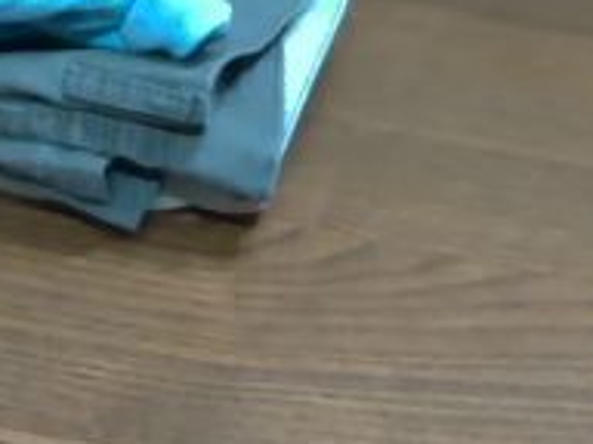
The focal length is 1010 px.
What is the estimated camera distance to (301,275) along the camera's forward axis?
38.6cm

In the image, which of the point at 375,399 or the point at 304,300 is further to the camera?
the point at 304,300

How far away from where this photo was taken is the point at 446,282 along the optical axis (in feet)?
1.286

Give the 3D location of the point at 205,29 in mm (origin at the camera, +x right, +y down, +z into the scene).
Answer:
(-30, -65, 341)

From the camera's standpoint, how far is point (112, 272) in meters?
0.377

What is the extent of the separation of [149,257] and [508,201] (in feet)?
0.520

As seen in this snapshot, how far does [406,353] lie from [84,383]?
107 mm

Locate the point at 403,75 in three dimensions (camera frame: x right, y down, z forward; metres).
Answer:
(0.057, -0.078, 0.526)

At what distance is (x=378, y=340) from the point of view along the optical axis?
36.2 centimetres

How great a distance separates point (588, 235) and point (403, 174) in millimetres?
86

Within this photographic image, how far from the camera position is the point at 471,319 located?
1.236ft

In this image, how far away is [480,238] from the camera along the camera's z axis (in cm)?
41.7

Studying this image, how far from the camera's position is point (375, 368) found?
13.81 inches

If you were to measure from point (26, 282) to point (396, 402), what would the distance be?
135 millimetres

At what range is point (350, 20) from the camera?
571 mm

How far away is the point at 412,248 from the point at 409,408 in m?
0.087

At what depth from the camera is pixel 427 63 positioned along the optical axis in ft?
1.772

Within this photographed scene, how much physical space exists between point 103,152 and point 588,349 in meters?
0.189

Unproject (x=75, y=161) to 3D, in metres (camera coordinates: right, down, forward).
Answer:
(-0.074, -0.022, 0.359)
